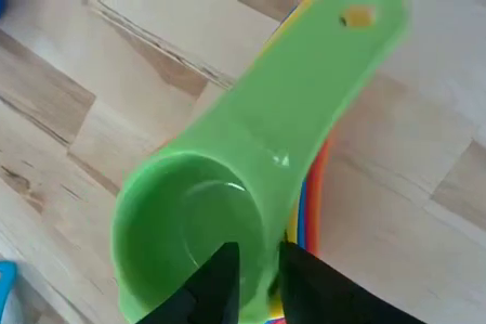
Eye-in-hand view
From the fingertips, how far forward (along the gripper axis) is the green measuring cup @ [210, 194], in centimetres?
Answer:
Only counting the approach direction, the green measuring cup @ [210, 194] is forward of the fingertip plane by 3.7 cm.
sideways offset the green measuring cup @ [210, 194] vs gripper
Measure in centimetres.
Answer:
To line the gripper up with the green measuring cup @ [210, 194], it needs to move 1.8 cm left.
